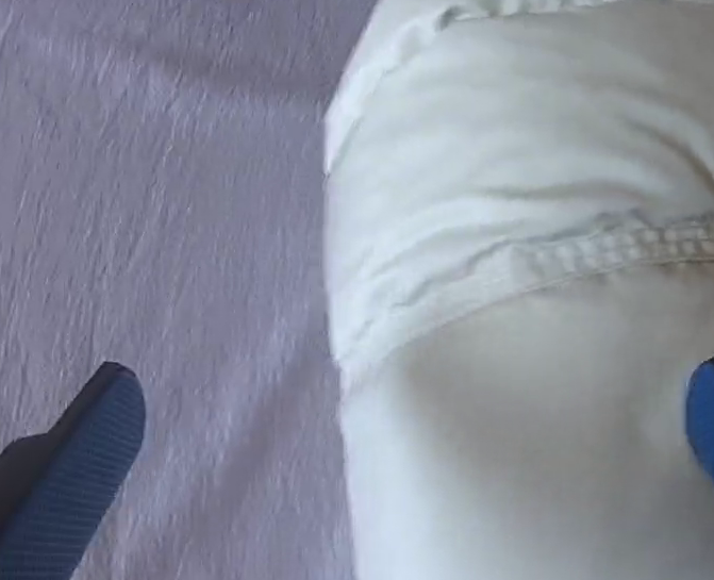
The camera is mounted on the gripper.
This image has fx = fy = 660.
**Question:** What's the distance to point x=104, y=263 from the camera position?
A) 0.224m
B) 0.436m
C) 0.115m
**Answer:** A

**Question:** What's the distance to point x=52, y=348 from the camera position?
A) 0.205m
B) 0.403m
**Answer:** A

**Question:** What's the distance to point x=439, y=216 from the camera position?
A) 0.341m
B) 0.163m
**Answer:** B

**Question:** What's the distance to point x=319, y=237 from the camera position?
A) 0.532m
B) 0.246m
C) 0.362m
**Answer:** B

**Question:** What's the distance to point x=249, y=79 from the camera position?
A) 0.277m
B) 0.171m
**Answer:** A

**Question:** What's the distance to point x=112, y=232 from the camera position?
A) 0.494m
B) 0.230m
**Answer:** B

